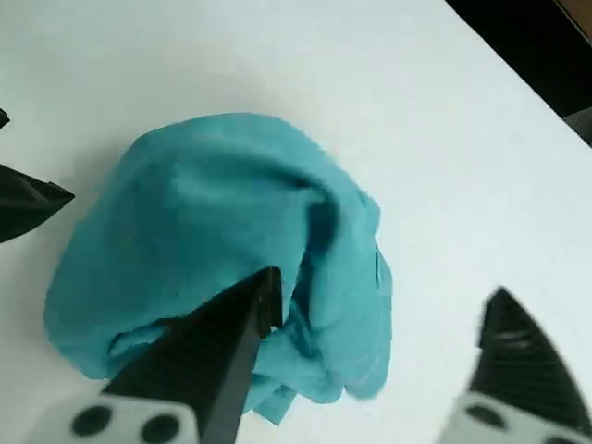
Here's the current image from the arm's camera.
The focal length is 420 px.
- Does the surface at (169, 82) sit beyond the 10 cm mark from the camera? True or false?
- true
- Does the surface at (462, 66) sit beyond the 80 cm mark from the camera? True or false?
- false
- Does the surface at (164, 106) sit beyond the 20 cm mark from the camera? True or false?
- true
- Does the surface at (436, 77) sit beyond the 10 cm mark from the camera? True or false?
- true
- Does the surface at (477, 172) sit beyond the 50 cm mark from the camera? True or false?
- false
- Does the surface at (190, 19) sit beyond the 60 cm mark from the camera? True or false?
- false
